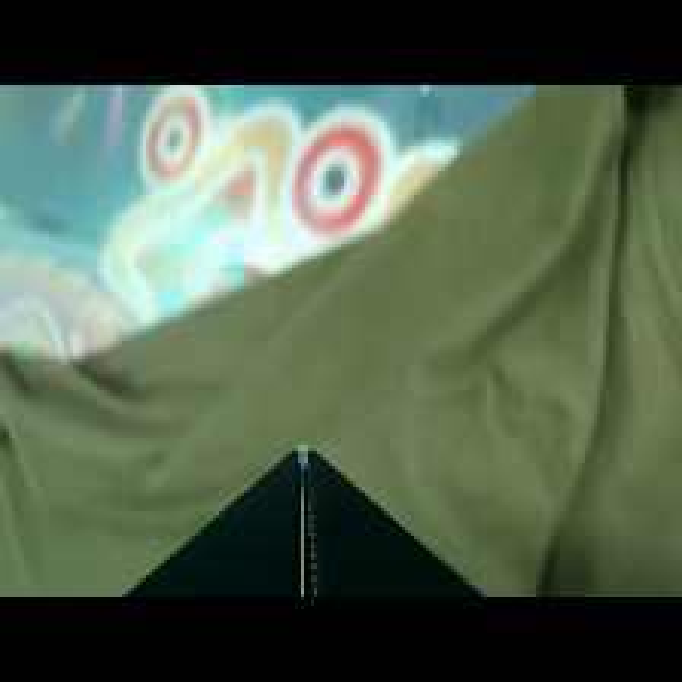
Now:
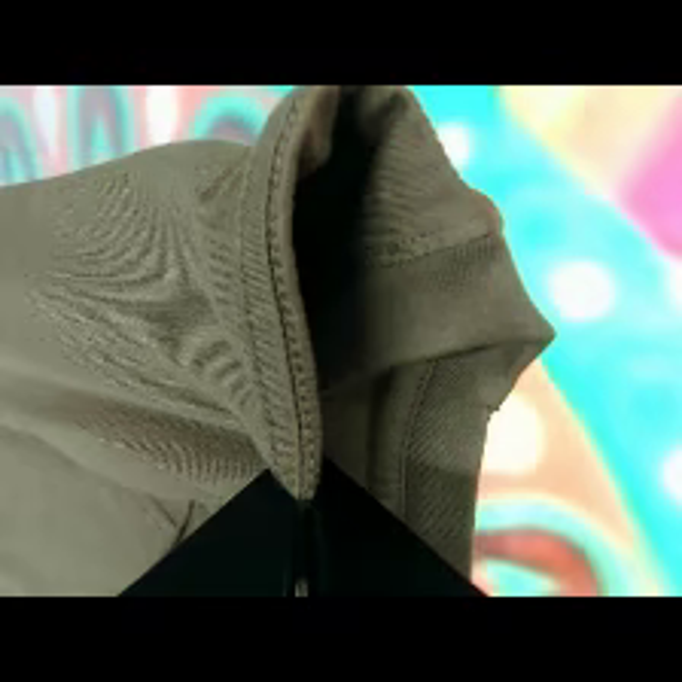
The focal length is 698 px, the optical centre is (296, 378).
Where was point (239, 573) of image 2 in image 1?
on the gripper
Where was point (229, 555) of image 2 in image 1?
on the gripper
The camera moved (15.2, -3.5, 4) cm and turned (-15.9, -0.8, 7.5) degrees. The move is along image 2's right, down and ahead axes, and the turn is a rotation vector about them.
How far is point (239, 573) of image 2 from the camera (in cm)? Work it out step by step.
In image 1: it moves with the camera, so can't triangulate
Depth by eye ≈ 12.8 cm
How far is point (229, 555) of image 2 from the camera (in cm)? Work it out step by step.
In image 1: it moves with the camera, so can't triangulate
Depth by eye ≈ 13.3 cm
